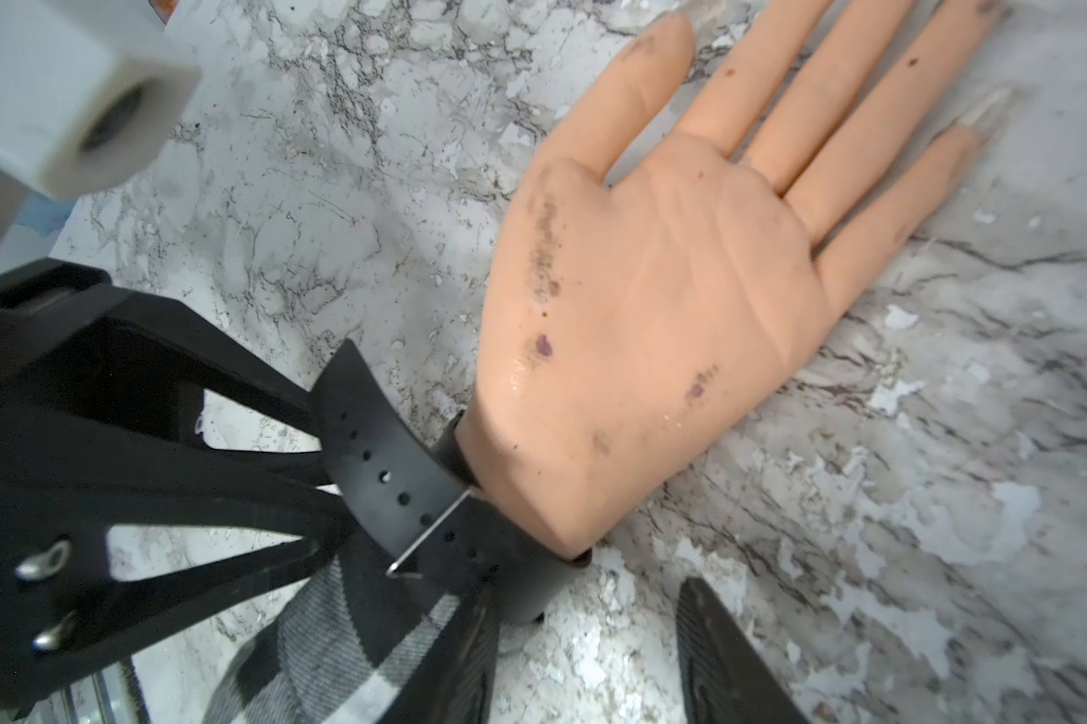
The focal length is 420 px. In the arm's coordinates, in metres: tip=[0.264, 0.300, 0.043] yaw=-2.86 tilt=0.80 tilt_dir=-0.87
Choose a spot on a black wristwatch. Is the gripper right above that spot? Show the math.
Black wristwatch: at (410, 489)
Where the gripper would land: (626, 575)
Gap right in the image ≈ -0.032 m
Gap up in the image ≈ 0.024 m
Image right, in the arm's axes = (cos(yaw), sin(yaw)) = (cos(-2.86), sin(-2.86)) = (-0.961, -0.278)
Image up, in the arm's axes = (-sin(yaw), cos(yaw)) = (0.278, -0.961)
Move = gap right * image right + gap up * image up = -0.032 * (-0.961, -0.278) + 0.024 * (0.278, -0.961) = (0.037, -0.014) m
New position = tip + move = (0.264, 0.300) + (0.037, -0.014) = (0.301, 0.286) m
Distance to move = sqrt(0.037^2 + (-0.014)^2) = 0.040 m
Lined up (within 0.02 m)? 0.040 >= 0.02, so no
